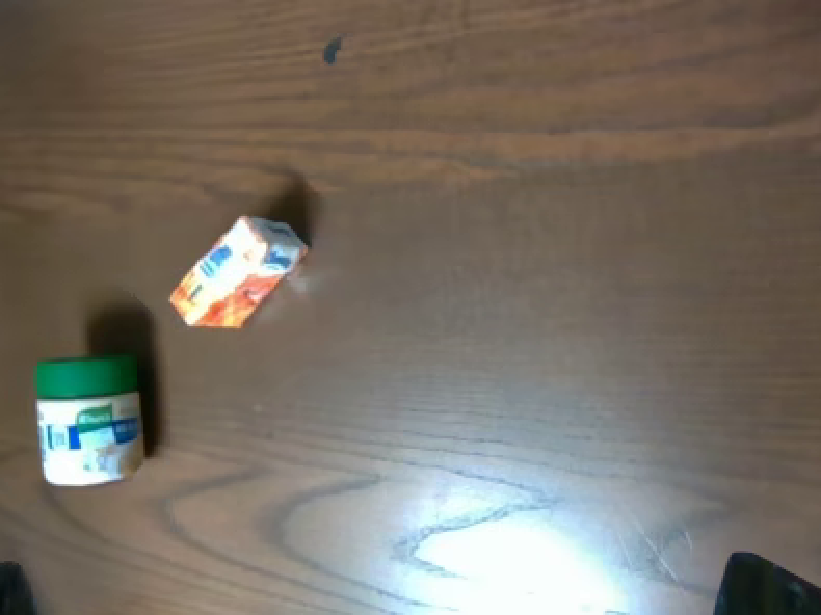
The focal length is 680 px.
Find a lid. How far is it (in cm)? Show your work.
Pixel: (67, 377)
Opposite edges: (34, 381), (135, 374)
Apparent size = √((135 − 34)² + (381 − 374)²) = 101 px
True size ≈ 6.5 cm
Distance from the camera = focal length × true size / apparent size = 680 × 6.5 / 101 = 43.8 cm
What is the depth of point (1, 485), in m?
0.562
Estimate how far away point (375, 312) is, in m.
0.415
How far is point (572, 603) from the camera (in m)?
0.388
